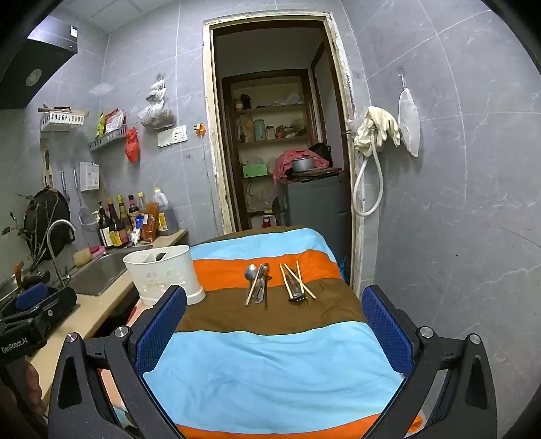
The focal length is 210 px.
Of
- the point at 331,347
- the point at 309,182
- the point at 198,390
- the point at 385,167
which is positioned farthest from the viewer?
the point at 309,182

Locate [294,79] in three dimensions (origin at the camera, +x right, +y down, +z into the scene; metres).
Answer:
(0.256, -1.691, 1.924)

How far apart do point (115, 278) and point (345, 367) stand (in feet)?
2.382

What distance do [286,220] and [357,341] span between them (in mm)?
1393

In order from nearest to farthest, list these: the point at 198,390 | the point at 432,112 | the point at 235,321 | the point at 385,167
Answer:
the point at 198,390
the point at 235,321
the point at 432,112
the point at 385,167

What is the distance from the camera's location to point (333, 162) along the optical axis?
189.4 cm

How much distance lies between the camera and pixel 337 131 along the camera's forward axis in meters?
1.587

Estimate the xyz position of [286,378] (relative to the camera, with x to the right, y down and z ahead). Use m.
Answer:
(0.020, 0.211, 0.235)

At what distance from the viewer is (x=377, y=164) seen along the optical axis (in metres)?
0.851

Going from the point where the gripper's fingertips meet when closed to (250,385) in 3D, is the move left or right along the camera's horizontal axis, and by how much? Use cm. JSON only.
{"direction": "left", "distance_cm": 3.1}

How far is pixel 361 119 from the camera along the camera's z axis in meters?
0.829

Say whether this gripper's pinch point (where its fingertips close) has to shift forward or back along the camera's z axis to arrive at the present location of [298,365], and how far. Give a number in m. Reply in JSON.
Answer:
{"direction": "forward", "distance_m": 0.128}

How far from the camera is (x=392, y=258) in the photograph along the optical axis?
94.8 cm

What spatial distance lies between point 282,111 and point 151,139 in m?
1.656

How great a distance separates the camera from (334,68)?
881mm

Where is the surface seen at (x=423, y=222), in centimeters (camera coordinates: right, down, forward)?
(60.1, -2.2, 66.7)

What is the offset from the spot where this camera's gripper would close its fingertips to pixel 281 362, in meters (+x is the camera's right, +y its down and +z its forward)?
(0.013, 0.164, 0.134)

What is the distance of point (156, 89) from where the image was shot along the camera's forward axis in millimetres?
771

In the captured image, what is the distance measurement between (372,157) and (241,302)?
948 millimetres

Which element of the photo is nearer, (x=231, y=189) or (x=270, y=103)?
(x=231, y=189)

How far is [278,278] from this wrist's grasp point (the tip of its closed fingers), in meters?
0.402

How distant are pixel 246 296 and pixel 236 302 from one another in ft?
0.095

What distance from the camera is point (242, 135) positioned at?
211.8 cm

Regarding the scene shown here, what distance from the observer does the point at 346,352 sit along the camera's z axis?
0.266 m

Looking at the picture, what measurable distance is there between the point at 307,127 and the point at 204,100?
151.2 cm

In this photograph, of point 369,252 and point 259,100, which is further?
point 259,100

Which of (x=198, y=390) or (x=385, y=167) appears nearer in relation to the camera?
(x=198, y=390)
